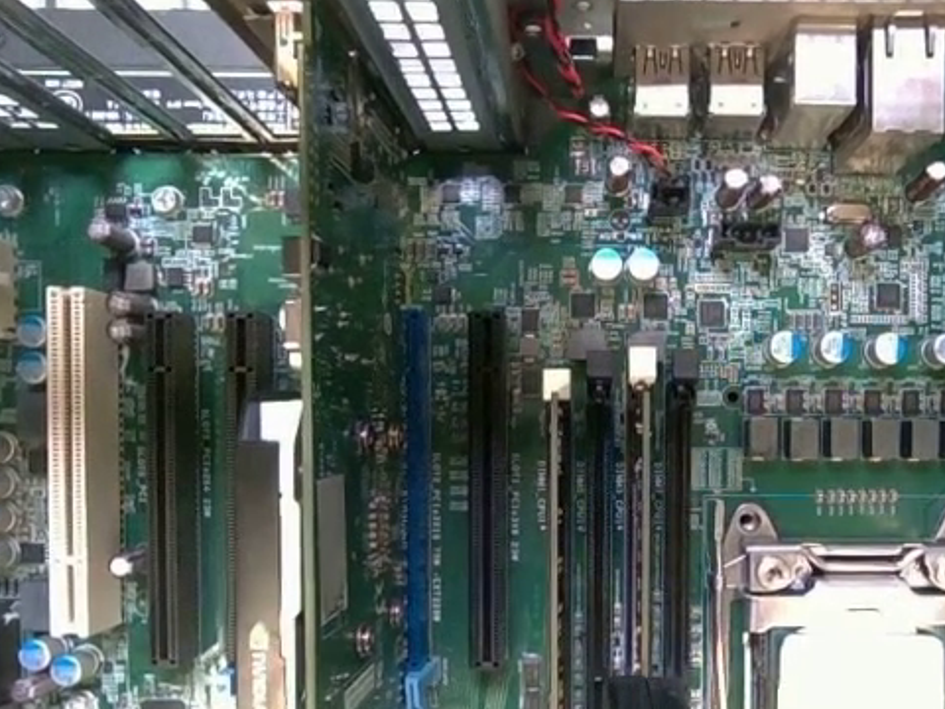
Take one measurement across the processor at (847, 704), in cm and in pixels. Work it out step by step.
Physical span ≈ 4.3 cm
Endpoints: (778, 704), (944, 704)
Span in the image = 944 - 778 = 166 px
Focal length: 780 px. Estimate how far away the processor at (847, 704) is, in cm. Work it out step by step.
Distance from the camera = focal length × physical span / span in the image = 780 × 4.3 / 166 = 20.2 cm
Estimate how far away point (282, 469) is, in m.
0.133
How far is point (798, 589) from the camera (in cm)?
19.8
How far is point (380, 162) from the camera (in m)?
0.170
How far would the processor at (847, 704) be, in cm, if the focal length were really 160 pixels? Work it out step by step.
Distance from the camera = focal length × physical span / span in the image = 160 × 4.3 / 166 = 4.1 cm
